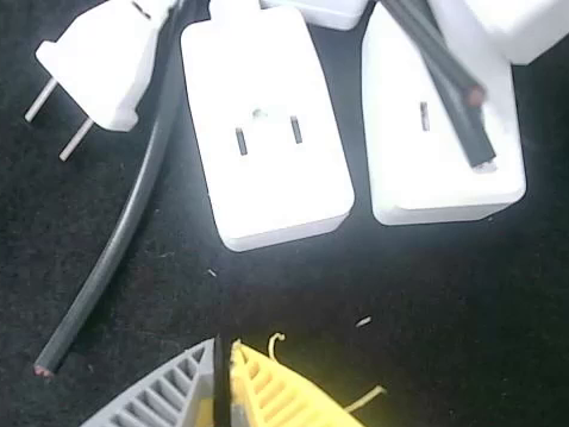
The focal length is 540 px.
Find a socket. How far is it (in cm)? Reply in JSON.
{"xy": [263, 143], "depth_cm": 11.9}
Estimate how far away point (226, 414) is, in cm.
12.9
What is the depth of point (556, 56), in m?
0.141
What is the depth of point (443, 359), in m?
0.134
